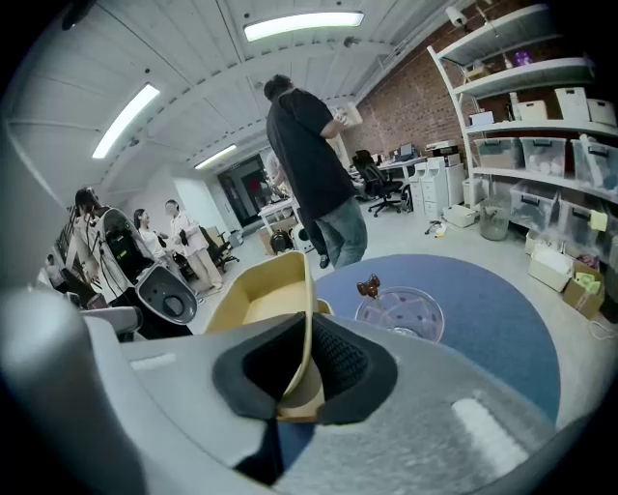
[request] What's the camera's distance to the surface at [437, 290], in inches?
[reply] Roughly 8.0 inches.
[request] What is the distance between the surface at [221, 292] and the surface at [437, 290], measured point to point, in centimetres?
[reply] Somewhere around 239.2 centimetres.
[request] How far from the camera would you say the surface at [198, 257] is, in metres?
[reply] 2.010 metres.
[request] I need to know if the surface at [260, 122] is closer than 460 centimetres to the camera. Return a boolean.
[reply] True
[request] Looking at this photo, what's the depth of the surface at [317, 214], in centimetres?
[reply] Close to 74.0 centimetres.
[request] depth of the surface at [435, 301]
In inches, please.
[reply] Close to 7.4 inches.
